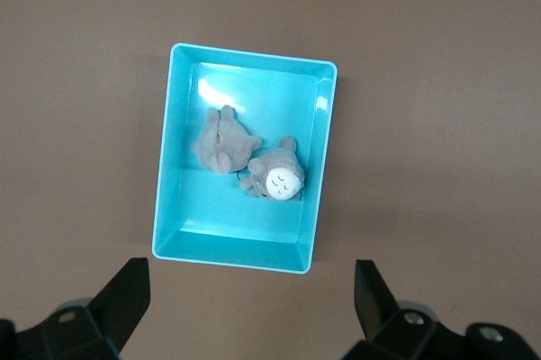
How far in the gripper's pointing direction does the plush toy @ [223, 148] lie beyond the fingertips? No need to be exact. 380 millimetres
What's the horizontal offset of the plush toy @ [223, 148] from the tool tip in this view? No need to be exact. 68 millimetres to the left
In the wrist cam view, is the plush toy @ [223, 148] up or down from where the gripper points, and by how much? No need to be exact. 29 millimetres up
